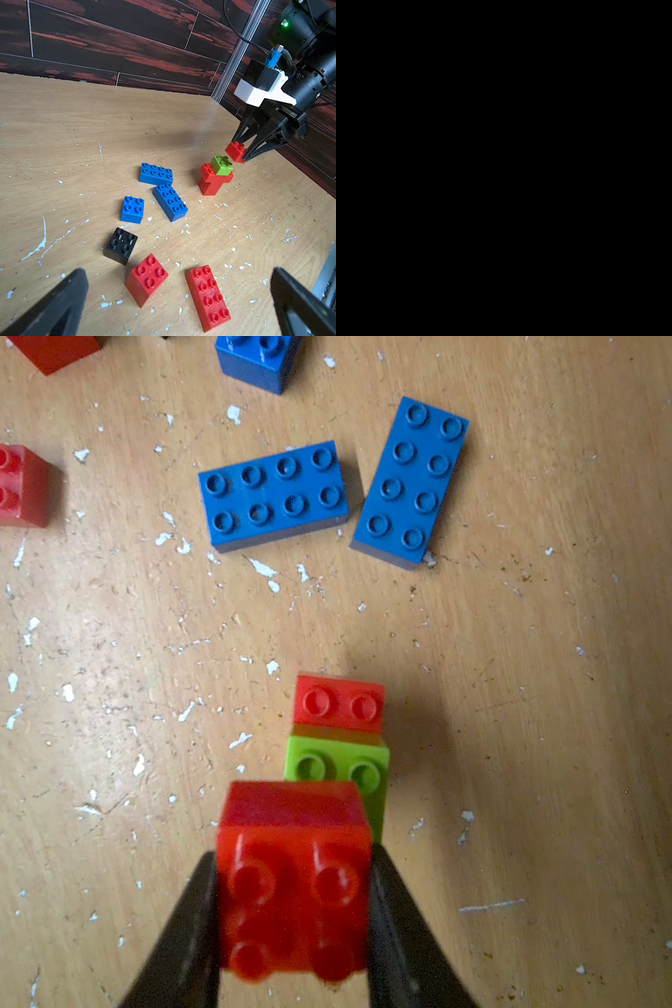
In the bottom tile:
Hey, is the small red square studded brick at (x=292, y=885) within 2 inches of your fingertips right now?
Yes

